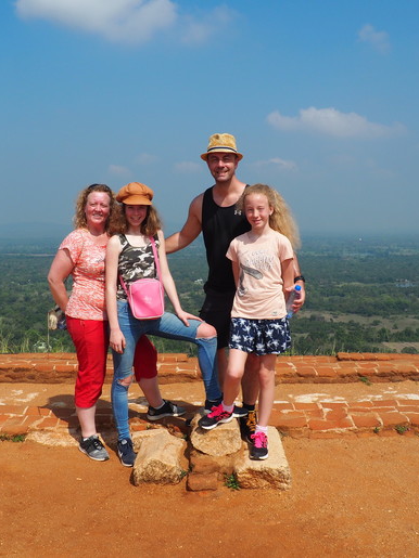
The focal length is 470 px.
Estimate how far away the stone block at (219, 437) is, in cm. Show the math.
Edges: (189, 437), (241, 437)
Actual size ≈ 33.6 cm
Size in pixels = 241 - 189 = 52 px
Distance = focal length × actual size / size in pixels = 470 × 33.6 / 52 = 303.7 cm
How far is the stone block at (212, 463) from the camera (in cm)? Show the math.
Edges: (189, 456), (241, 456)
Actual size ≈ 32.5 cm
Size in pixels = 241 - 189 = 52 px
Distance = focal length × actual size / size in pixels = 470 × 32.5 / 52 = 293.8 cm
